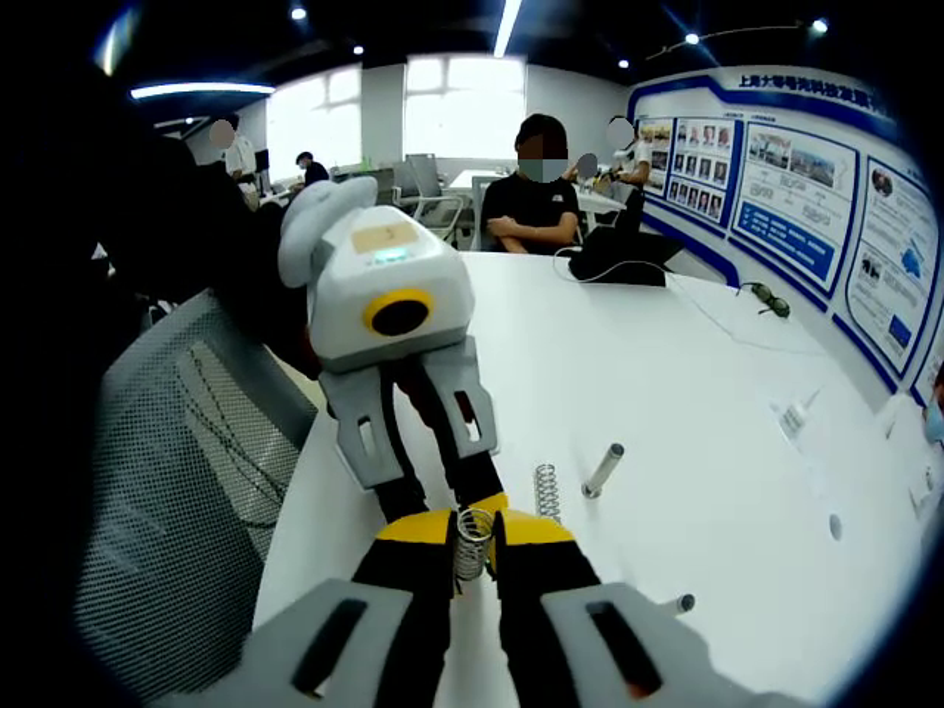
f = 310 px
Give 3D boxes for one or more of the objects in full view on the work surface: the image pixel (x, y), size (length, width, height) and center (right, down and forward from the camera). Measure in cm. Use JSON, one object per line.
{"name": "metal cylindrical pin", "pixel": [592, 487], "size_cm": [1.2, 0.7, 5.8], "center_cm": [9.4, 8.7, 20.1]}

